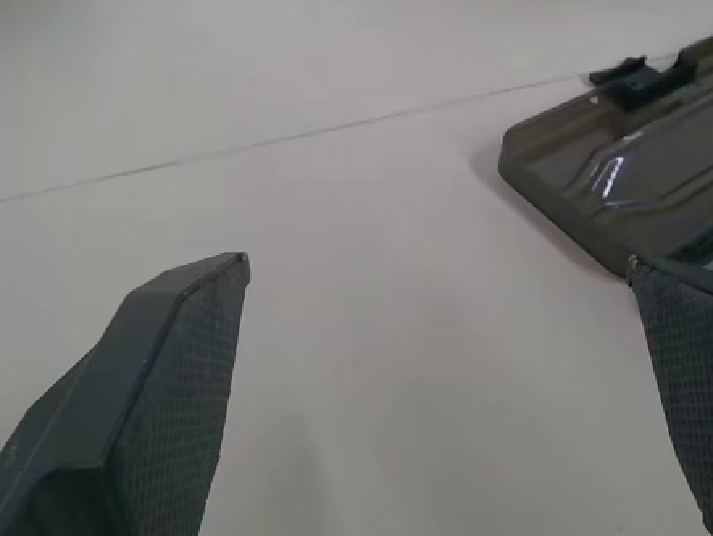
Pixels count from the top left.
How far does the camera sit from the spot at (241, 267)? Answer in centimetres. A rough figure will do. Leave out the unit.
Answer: 10
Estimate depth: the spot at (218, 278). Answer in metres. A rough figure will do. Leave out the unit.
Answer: 0.09
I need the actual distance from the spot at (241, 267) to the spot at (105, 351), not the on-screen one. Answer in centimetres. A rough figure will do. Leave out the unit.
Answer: 3
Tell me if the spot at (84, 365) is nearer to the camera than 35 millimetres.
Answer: no
